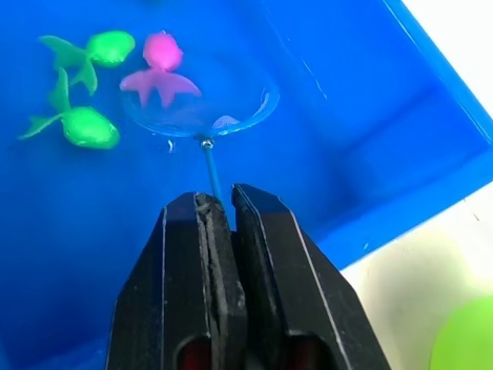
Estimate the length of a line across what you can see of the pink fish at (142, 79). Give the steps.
True size ≈ 3.1 cm
Endpoints: (120, 90), (180, 63)
Size in the image = √((180 − 120)² + (90 − 63)²) = 66 px
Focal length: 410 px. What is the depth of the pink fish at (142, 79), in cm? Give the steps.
Distance from the camera = focal length × true size ÷ size in the image = 410 × 3.1 ÷ 66 = 19.3 cm
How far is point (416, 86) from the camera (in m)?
0.17
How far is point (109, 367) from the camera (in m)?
0.06
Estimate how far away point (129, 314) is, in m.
0.06
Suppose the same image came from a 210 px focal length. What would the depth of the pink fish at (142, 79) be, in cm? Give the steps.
Distance from the camera = focal length × true size ÷ size in the image = 210 × 3.1 ÷ 66 = 9.9 cm
